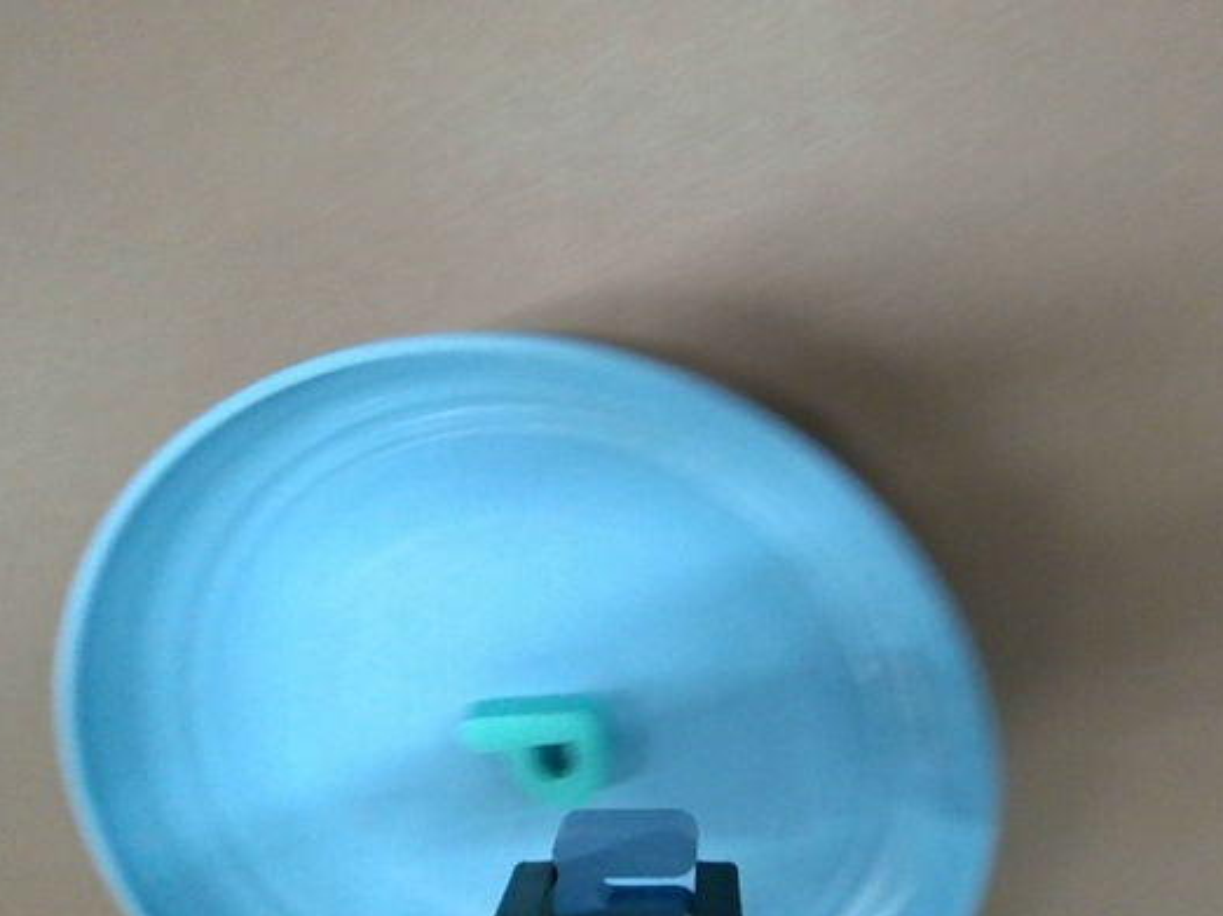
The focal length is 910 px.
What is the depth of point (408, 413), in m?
0.17
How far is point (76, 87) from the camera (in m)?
0.17
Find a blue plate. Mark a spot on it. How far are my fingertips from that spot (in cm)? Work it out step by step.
Where the fingertips would meet: pixel (622, 915), depth ≈ 16.4 cm
Blue plate: pixel (408, 532), depth ≈ 19.0 cm
Ahead = object depth − fingertip depth = 19.0 − 16.4 = 2.6 cm
Right of the fingertips ≈ -4.6 cm
Down from the fingertips ≈ -7.1 cm
Straight-line distance = √(ahead² + right² + down²) = √(2.6² + (-4.6)² + (-7.1)²) = 8.9 cm
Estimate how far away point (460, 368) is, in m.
0.17
